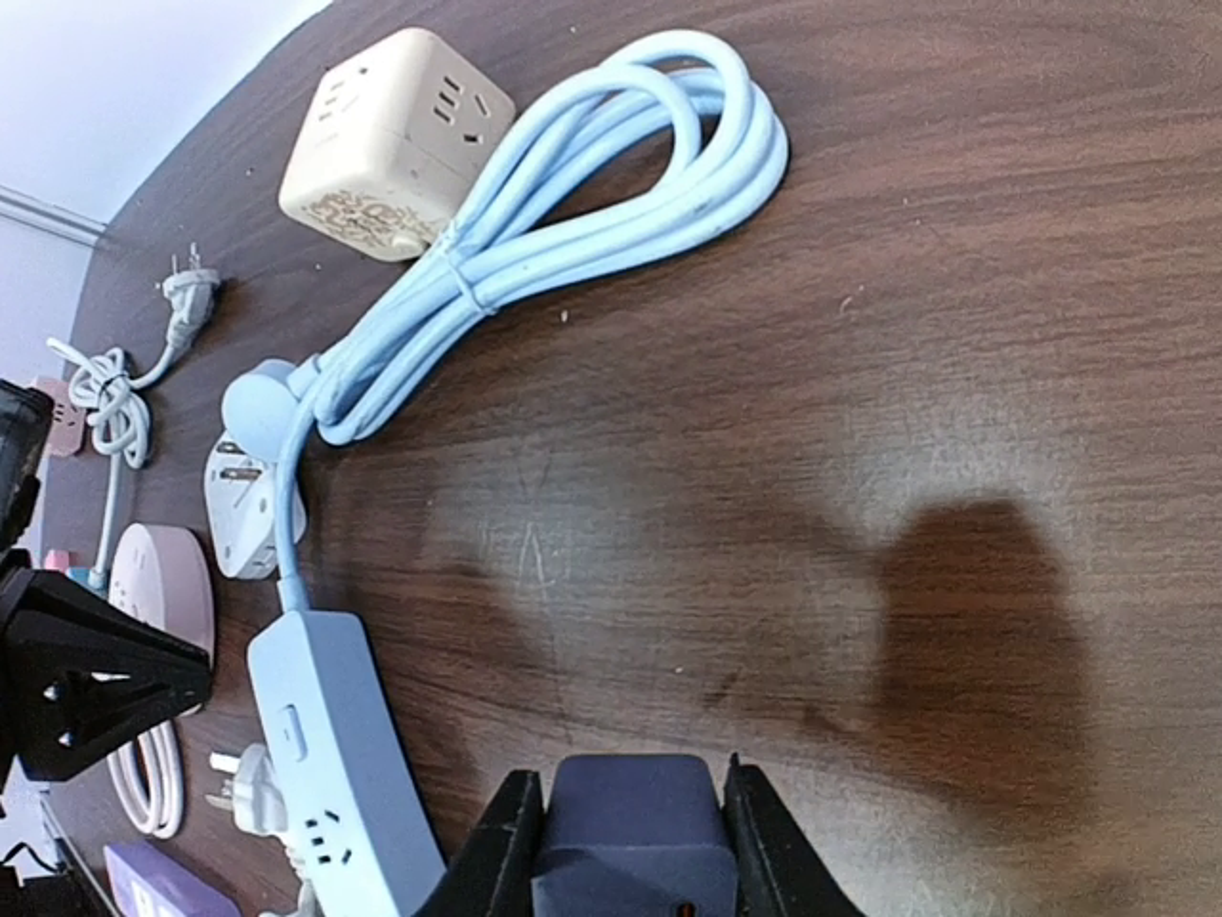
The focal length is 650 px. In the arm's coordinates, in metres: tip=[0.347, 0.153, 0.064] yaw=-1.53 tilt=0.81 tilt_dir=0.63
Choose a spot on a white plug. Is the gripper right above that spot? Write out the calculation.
White plug: pixel (405, 125)
Going straight down, the gripper lands at: (630, 801)
Offset right in the image ≈ -0.070 m
Offset up in the image ≈ 0.164 m
Image right, in the arm's axes = (cos(yaw), sin(yaw)) = (cos(-1.53), sin(-1.53)) = (0.041, -0.999)
Image up, in the arm's axes = (-sin(yaw), cos(yaw)) = (0.999, 0.041)
Move = offset right × image right + offset up × image up = -0.070 × (0.041, -0.999) + 0.164 × (0.999, 0.041) = (0.161, 0.077) m
Target = tip + move = (0.347, 0.153) + (0.161, 0.077) = (0.508, 0.230) m
Distance to move = √(0.161² + 0.077²) = 0.178 m
Lined up (within 0.02 m)? 0.178 ≥ 0.02, so no
